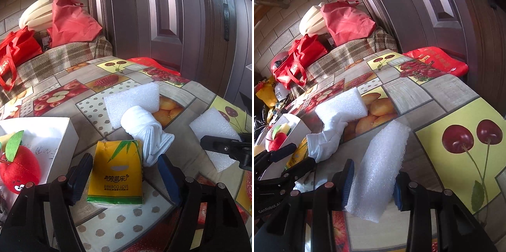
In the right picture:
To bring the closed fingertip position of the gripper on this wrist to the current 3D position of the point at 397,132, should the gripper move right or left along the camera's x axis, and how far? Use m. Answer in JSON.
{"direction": "right", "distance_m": 0.026}

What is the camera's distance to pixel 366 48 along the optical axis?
0.518 metres

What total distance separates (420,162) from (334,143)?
11.2 centimetres

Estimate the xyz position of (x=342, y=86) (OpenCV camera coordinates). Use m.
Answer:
(-0.113, -0.123, 0.342)

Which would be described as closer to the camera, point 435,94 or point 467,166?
point 467,166

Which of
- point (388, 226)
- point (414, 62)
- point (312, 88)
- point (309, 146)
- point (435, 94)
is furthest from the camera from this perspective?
point (312, 88)

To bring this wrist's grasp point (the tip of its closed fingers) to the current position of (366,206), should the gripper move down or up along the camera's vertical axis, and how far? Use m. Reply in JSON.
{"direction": "down", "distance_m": 0.020}

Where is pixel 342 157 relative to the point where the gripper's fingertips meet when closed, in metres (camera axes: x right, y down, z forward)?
(-0.043, 0.000, 0.028)

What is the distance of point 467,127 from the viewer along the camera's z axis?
11.1cm

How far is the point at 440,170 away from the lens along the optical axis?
97 mm

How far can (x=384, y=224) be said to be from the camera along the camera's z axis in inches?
3.13

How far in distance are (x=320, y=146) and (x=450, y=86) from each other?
21.1 centimetres

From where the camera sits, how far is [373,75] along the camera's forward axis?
1.005 ft

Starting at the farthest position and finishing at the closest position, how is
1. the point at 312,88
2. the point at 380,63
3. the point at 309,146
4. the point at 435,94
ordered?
the point at 312,88 > the point at 380,63 > the point at 435,94 > the point at 309,146

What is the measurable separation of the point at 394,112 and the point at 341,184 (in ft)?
0.423

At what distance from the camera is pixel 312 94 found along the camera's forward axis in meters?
0.437

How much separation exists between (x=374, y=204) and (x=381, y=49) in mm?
648

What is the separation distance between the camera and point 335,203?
6.1 cm

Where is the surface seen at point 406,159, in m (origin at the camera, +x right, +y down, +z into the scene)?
(0.028, 0.035, 0.120)

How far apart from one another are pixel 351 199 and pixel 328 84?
461 millimetres

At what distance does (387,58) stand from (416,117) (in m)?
0.317

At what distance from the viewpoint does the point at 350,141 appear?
17.0 cm

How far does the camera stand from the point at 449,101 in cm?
14.7

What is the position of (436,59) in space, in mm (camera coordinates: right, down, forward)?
(263, -305, 443)

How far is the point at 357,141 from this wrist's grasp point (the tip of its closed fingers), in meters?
0.050
